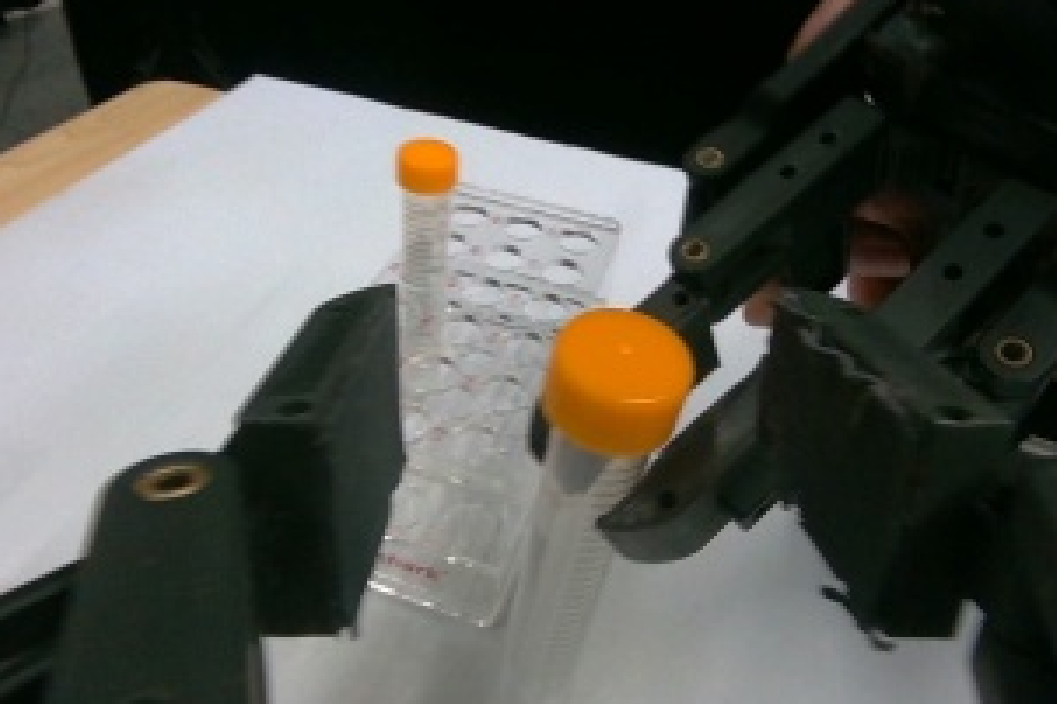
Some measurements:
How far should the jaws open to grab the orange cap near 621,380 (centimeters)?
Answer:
Maybe 2.0cm.
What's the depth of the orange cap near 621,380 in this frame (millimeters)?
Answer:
It's 109mm away.
